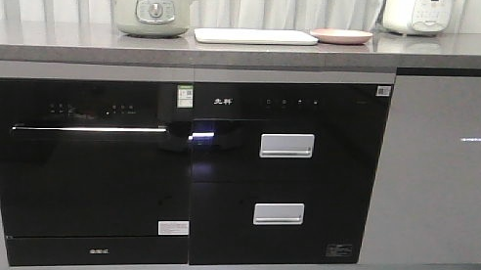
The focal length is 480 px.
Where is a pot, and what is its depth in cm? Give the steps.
Position in the image: (146, 12)
Opposite edges: (113, 12), (189, 12)
Size in the image = 189 - 113 = 76 px
Real size: about 23.7 cm
Depth = focal length * real size / size in the image = 480 * 23.7 / 76 = 149.7 cm
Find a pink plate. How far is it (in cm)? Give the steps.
Position in the image: (334, 36)
Opposite edges: (311, 34), (369, 38)
Size in the image = sqrt((369 - 311)^2 + (38 - 34)^2) = 58 px
Real size: about 17.9 cm
Depth = focal length * real size / size in the image = 480 * 17.9 / 58 = 148.1 cm
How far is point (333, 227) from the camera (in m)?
1.64
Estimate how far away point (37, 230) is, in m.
1.55
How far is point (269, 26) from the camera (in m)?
1.96
